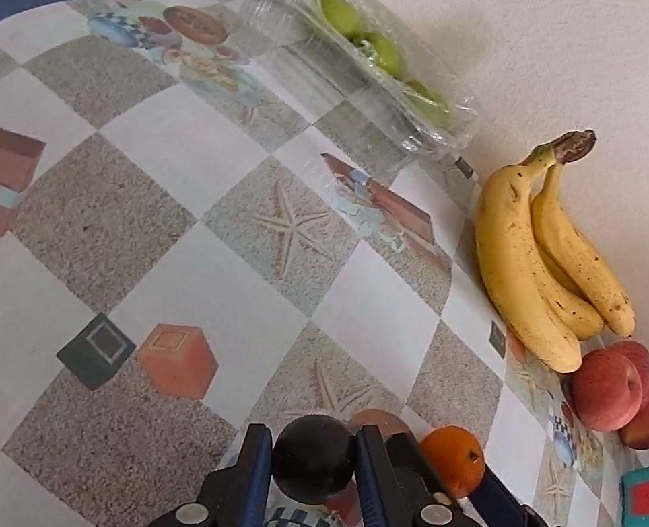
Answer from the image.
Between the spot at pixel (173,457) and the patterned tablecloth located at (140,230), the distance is 8.9 cm.
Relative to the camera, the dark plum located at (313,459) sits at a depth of 10.3 cm.
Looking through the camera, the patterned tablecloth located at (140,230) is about 15.6 cm away.
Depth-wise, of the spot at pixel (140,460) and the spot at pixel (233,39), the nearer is the spot at pixel (140,460).
